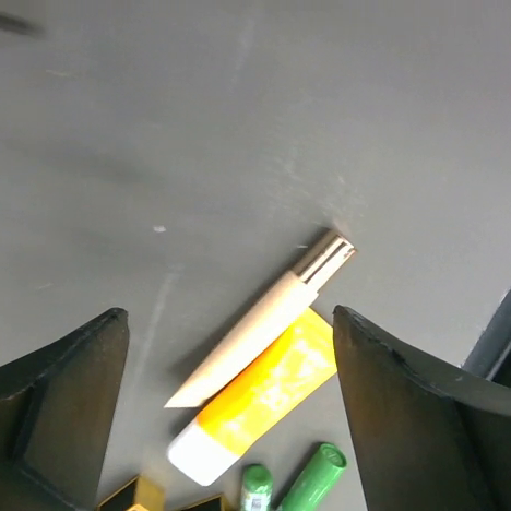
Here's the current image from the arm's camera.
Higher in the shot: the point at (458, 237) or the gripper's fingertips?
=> In the shot, the point at (458, 237) appears higher than the gripper's fingertips.
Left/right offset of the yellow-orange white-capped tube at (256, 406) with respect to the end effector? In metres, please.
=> About 0.015 m right.
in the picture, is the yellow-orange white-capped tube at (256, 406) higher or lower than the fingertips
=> The yellow-orange white-capped tube at (256, 406) is lower in the picture.
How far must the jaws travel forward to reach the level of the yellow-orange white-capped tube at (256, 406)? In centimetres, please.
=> Approx. 0.7 cm.
